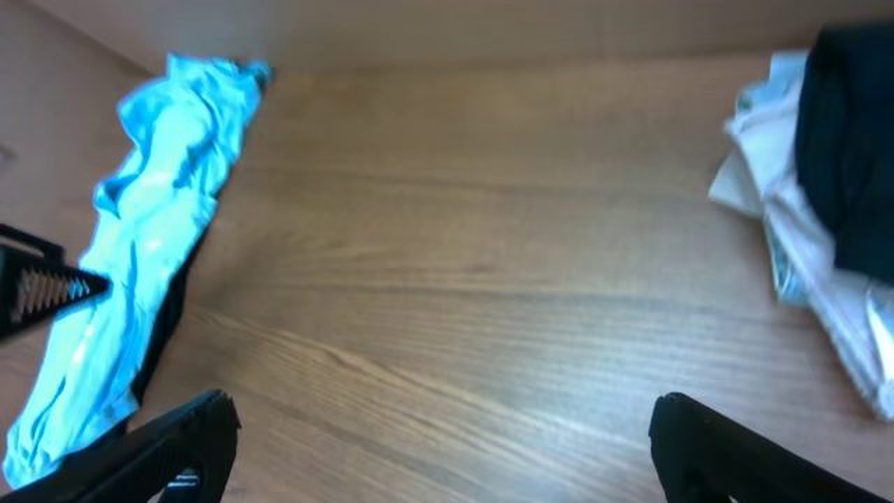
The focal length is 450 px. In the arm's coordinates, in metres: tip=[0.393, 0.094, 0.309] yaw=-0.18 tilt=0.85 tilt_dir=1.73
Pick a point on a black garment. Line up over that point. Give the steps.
Black garment: at (845, 113)
Going straight down, the gripper lands at: (582, 418)
Error right in the picture ~ 0.187 m
Error up in the picture ~ 0.179 m
Picture right, in the arm's axes = (cos(yaw), sin(yaw)) = (cos(-0.18), sin(-0.18)) = (0.984, -0.179)
Picture up, in the arm's axes = (-sin(yaw), cos(yaw)) = (0.179, 0.984)
Move = error right * picture right + error up * picture up = 0.187 * (0.984, -0.179) + 0.179 * (0.179, 0.984) = (0.216, 0.143) m
Target = tip + move = (0.393, 0.094) + (0.216, 0.143) = (0.609, 0.237) m
Length of the move = sqrt(0.216**2 + 0.143**2) = 0.259 m
Already lined up (within 0.02 m)? 0.259 >= 0.02, so no
